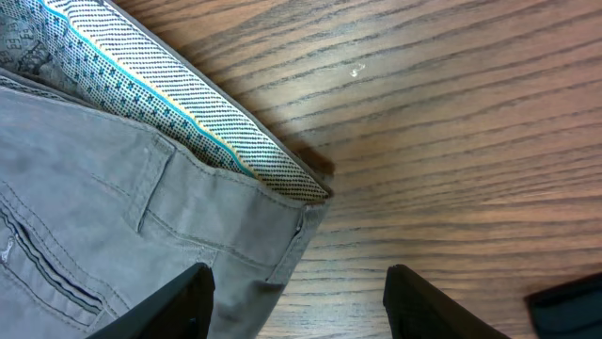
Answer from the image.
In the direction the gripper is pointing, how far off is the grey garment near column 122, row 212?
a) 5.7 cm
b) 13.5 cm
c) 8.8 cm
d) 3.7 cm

c

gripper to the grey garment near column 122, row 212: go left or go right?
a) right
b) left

b

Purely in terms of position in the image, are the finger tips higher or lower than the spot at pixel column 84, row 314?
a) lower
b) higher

b

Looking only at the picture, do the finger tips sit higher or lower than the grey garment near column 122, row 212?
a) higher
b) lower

b

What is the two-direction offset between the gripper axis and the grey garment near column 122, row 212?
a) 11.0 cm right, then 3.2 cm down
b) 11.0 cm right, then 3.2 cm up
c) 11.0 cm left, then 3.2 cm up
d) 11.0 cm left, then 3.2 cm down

d

